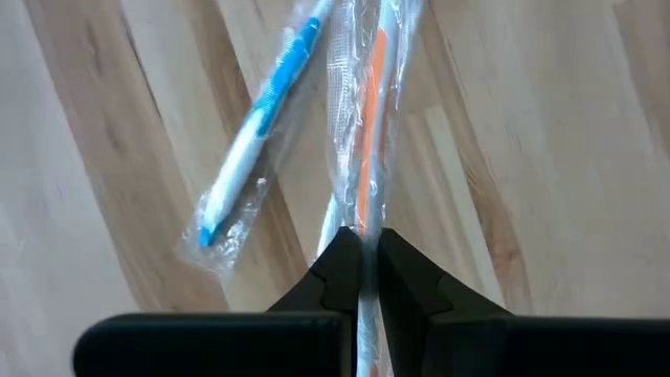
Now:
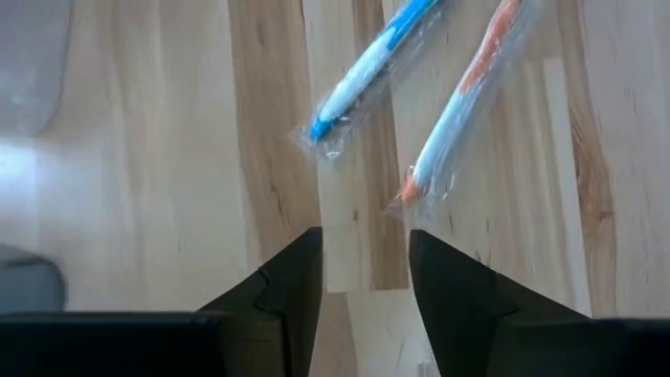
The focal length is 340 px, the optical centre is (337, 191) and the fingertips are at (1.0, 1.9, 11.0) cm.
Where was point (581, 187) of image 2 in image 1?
[486, 232]
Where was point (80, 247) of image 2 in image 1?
out of view
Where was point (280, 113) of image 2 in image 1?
[158, 225]
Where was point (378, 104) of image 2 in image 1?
[265, 193]
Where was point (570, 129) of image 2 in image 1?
[464, 177]
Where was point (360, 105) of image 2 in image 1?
[247, 199]
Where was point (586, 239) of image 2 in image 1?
[500, 280]
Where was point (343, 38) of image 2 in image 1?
[210, 128]
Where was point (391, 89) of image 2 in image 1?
[275, 174]
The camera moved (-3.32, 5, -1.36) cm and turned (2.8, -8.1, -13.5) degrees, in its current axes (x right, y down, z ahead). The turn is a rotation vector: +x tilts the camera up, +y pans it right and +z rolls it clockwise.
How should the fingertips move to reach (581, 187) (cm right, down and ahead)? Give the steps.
Match in image 1: (486, 232)
Lens distortion: small
With the camera's turn undone = (486, 232) rotated by (-2.8, 8.1, 13.5) degrees = (532, 295)
Disparity in y = 295 − 187 = 108 px
Pixels from centre = 295 − 191 = 104 px
Depth = (focal length × move down − pixels from centre × move ahead) ÷ disparity = (340 × 5 − 104 × (-1.36)) ÷ 108 = (1700 − (-141.44)) ÷ 108 = 1841.44 ÷ 108 = 17.1 cm
Right of the camera ≈ 12.5 cm
Down from the camera ≈ -0.2 cm
Offset = (right, down, depth) − fingertips = (12.5, -0.2, 17.1) − (1.0, 1.9, 11.0) = (11.5, -2.1, 6.1) cm
Between the fingers? no
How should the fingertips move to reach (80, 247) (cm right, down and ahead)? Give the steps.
Match in image 1: out of view, so can't triangulate
Depth ≈ 20.1 cm
Right of the camera ≈ -15.4 cm
Down from the camera ≈ 3.4 cm
Offset = (right, down, depth) − fingertips = (-15.4, 3.4, 20.1) − (1.0, 1.9, 11.0) = (-16.4, 1.5, 9.1) cm
Between the fingers? no
